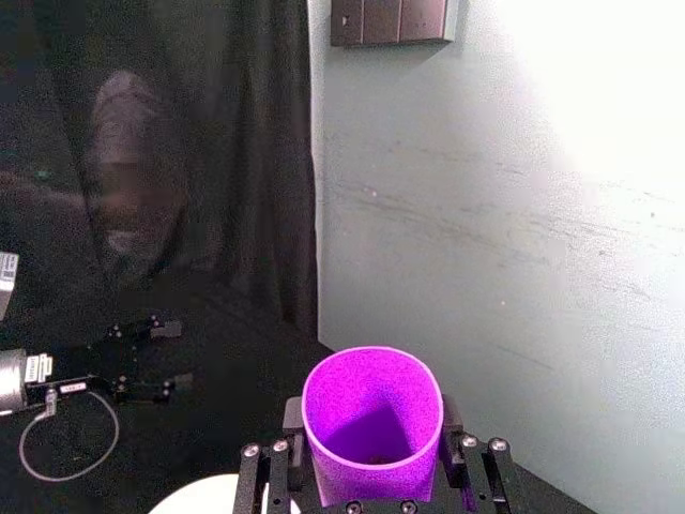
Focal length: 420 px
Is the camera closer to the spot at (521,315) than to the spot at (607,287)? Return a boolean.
false
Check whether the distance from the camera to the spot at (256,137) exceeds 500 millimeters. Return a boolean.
true
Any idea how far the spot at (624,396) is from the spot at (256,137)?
824 millimeters
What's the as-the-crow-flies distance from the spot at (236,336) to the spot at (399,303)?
382 millimeters
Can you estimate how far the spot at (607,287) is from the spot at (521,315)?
147 millimeters
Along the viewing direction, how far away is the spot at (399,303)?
927 millimeters
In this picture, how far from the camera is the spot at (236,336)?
695 millimeters
